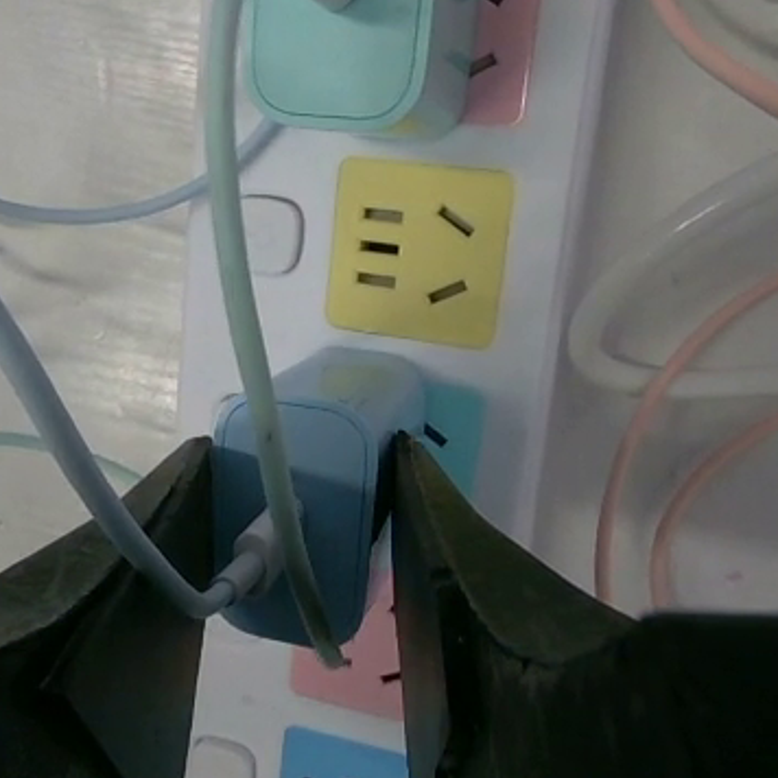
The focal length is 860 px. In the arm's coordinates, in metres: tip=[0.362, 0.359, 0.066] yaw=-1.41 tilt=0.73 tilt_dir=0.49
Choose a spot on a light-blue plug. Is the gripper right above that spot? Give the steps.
Light-blue plug: at (317, 438)
Going straight down, the gripper lands at: (303, 462)
Offset right in the picture ≈ 0.008 m
Offset up in the picture ≈ 0.009 m
Picture right, in the arm's axes = (cos(yaw), sin(yaw)) = (cos(-1.41), sin(-1.41)) = (0.160, -0.987)
Picture up, in the arm's axes = (-sin(yaw), cos(yaw)) = (0.987, 0.160)
Move = offset right × picture right + offset up × picture up = 0.008 × (0.160, -0.987) + 0.009 × (0.987, 0.160) = (0.010, -0.006) m
Target = tip + move = (0.362, 0.359) + (0.010, -0.006) = (0.372, 0.353) m
Distance to move = √(0.010² + (-0.006)²) = 0.012 m
Lined up (within 0.02 m)? 0.012 < 0.02, so yes
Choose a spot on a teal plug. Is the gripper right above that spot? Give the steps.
Teal plug: at (366, 62)
Going straight down, the gripper lands at: (303, 462)
Offset right in the picture ≈ 0.013 m
Offset up in the picture ≈ 0.064 m
Picture right, in the arm's axes = (cos(yaw), sin(yaw)) = (cos(-1.41), sin(-1.41)) = (0.160, -0.987)
Picture up, in the arm's axes = (-sin(yaw), cos(yaw)) = (0.987, 0.160)
Move = offset right × picture right + offset up × picture up = 0.013 × (0.160, -0.987) + 0.064 × (0.987, 0.160) = (0.065, -0.003) m
Target = tip + move = (0.362, 0.359) + (0.065, -0.003) = (0.427, 0.356) m
Distance to move = √(0.065² + (-0.003)²) = 0.065 m
Lined up (within 0.02 m)? 0.065 ≥ 0.02, so no
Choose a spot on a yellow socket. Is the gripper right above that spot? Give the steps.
Yellow socket: at (420, 252)
Going straight down, the gripper lands at: (303, 462)
Offset right in the picture ≈ 0.014 m
Offset up in the picture ≈ 0.034 m
Picture right, in the arm's axes = (cos(yaw), sin(yaw)) = (cos(-1.41), sin(-1.41)) = (0.160, -0.987)
Picture up, in the arm's axes = (-sin(yaw), cos(yaw)) = (0.987, 0.160)
Move = offset right × picture right + offset up × picture up = 0.014 × (0.160, -0.987) + 0.034 × (0.987, 0.160) = (0.036, -0.008) m
Target = tip + move = (0.362, 0.359) + (0.036, -0.008) = (0.398, 0.351) m
Distance to move = √(0.036² + (-0.008)²) = 0.037 m
Lined up (within 0.02 m)? 0.037 ≥ 0.02, so no
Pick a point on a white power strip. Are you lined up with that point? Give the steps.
White power strip: at (553, 285)
Going straight down, the gripper lands at: (303, 462)
Offset right in the picture ≈ 0.039 m
Offset up in the picture ≈ 0.028 m
Picture right, in the arm's axes = (cos(yaw), sin(yaw)) = (cos(-1.41), sin(-1.41)) = (0.160, -0.987)
Picture up, in the arm's axes = (-sin(yaw), cos(yaw)) = (0.987, 0.160)
Move = offset right × picture right + offset up × picture up = 0.039 × (0.160, -0.987) + 0.028 × (0.987, 0.160) = (0.034, -0.034) m
Target = tip + move = (0.362, 0.359) + (0.034, -0.034) = (0.396, 0.325) m
Distance to move = √(0.034² + (-0.034)²) = 0.048 m
Lined up (within 0.02 m)? 0.048 ≥ 0.02, so no
